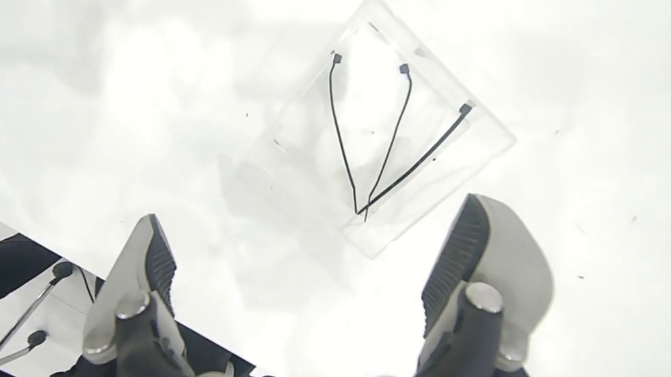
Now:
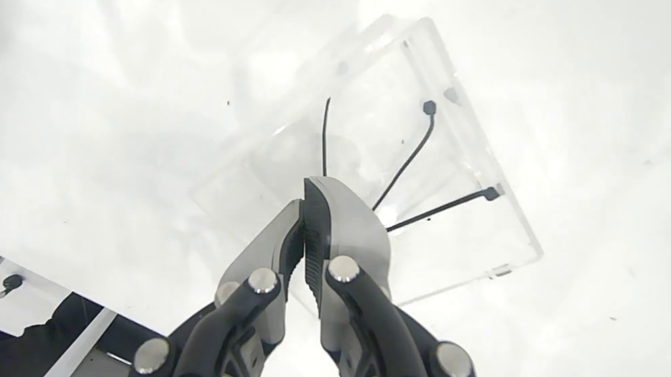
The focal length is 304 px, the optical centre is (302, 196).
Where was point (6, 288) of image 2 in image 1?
[30, 345]
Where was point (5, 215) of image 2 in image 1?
[75, 221]
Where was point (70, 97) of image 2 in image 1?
[137, 121]
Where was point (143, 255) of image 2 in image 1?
[179, 249]
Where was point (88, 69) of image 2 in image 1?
[151, 100]
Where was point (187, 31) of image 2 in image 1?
[219, 68]
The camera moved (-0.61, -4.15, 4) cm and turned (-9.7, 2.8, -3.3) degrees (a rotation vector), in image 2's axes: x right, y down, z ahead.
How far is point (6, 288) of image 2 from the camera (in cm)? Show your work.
Same point in image 1: (30, 345)
Lens distortion: small
Corrected for the turn = (30, 345) rotated by (9.7, -2.8, 3.3) degrees = (14, 275)
Parallax in y = 275 - 288 = -13 px
Pixels from centre = 275 - 196 = 79 px
Depth = (focal length × move down - pixels from centre × move ahead) / parallax = (304 × (-4.15) - 79 × 4) / (-13) = (-1261.6 - 316) / (-13) = -1577.6 / (-13) = 121.4 cm
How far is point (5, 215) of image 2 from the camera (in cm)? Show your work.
Same point in image 1: (75, 221)
Lens distortion: small
Corrected for the turn = (75, 221) rotated by (9.7, -2.8, 3.3) degrees = (50, 155)
Parallax in y = 155 - 215 = -60 px
Pixels from centre = 155 - 196 = -41 px
Depth = (focal length × move down - pixels from centre × move ahead) / parallax = (304 × (-4.15) - (-41) × 4) / (-60) = (-1261.6 - (-164)) / (-60) = -1097.6 / (-60) = 18.3 cm
